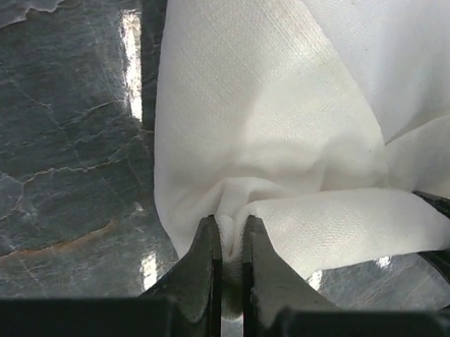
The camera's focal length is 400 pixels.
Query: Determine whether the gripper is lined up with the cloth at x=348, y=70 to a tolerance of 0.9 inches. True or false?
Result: false
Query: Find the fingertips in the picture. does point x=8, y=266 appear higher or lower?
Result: In the picture, point x=8, y=266 appears lower than the fingertips.
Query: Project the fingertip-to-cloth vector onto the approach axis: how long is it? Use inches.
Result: Along the tool axis, the cloth sits beyond the tool tip by 2.5 inches.
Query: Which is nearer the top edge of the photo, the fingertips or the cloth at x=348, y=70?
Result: The cloth at x=348, y=70 is closer to the top edge than the fingertips.
